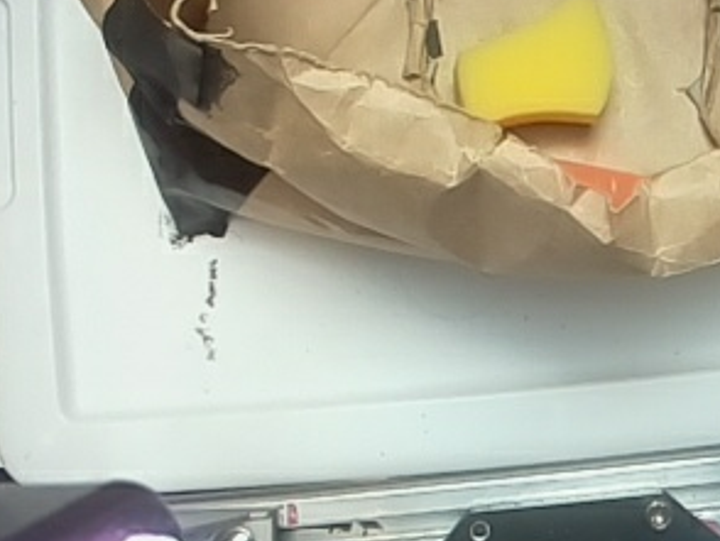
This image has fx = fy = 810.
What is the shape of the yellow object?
It is a block with curved sides that is wider at one end than at the other.
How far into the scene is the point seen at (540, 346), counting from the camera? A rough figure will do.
around 0.29 m
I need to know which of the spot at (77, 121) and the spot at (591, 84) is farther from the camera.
the spot at (77, 121)
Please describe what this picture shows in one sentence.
The picture shows an open, crumpled brown paper bag holding a yellow sponge and a partly hidden orange item, resting on a white surface with a raised edge, with parts of metal and dark equipment along the bottom.
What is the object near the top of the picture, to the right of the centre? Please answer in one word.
Sponge
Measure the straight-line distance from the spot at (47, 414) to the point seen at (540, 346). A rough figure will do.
around 0.19 m
